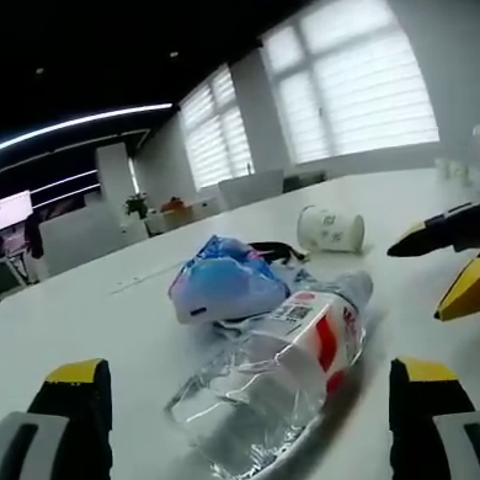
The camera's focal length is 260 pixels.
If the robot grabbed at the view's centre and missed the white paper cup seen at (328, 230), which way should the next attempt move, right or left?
right
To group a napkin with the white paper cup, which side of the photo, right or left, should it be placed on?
right
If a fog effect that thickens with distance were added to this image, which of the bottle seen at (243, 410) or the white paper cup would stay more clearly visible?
the bottle
